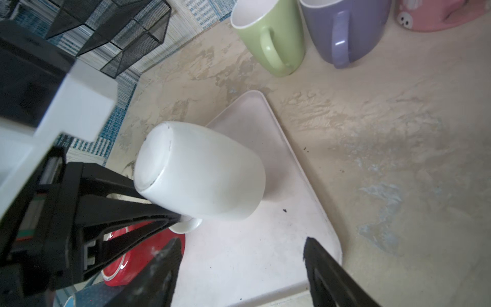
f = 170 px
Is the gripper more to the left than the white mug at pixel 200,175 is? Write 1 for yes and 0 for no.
0

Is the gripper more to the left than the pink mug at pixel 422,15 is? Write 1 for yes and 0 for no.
1

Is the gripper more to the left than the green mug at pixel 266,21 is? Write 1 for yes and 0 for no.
1

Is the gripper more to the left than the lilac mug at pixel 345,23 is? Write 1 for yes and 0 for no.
1

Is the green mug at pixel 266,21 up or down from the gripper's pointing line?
up

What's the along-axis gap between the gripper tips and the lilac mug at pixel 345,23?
around 14 centimeters

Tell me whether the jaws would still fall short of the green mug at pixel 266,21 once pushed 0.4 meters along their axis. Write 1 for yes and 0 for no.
0

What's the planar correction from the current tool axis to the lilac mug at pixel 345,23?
right: 10 centimeters / up: 12 centimeters

